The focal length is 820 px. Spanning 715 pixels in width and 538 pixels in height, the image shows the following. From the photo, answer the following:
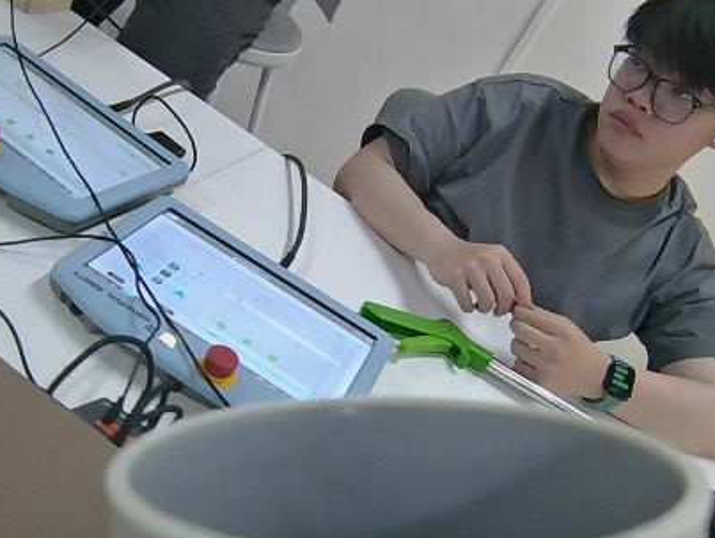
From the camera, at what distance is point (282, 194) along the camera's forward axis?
1.08 m

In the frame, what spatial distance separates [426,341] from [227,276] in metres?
0.25

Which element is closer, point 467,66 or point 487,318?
point 487,318

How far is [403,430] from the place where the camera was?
0.15 m

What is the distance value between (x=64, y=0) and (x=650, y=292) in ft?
3.09

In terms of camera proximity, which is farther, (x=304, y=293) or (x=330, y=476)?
(x=304, y=293)

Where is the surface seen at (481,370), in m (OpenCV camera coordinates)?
(0.145, 0.118, 0.963)

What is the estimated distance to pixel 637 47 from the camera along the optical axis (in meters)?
1.00

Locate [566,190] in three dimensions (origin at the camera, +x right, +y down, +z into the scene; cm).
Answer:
(29.0, -10.8, 116.0)

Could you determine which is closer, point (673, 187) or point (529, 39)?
point (673, 187)

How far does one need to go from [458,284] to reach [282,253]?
0.21 metres

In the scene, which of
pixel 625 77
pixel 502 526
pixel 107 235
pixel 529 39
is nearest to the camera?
pixel 502 526

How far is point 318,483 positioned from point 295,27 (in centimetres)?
172.8

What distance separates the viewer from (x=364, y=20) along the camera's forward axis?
2.32 m

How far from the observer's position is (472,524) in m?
0.15

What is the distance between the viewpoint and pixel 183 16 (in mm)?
1339

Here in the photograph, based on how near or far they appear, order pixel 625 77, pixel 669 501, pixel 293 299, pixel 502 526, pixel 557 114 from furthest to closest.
1. pixel 557 114
2. pixel 625 77
3. pixel 293 299
4. pixel 502 526
5. pixel 669 501

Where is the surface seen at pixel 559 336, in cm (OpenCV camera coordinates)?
(23.4, 7.9, 96.3)

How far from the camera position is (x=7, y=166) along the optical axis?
30.97 inches

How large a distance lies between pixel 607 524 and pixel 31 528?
0.37m

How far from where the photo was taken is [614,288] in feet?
3.85

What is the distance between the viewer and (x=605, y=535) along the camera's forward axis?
130 mm

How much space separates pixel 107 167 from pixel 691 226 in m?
0.82
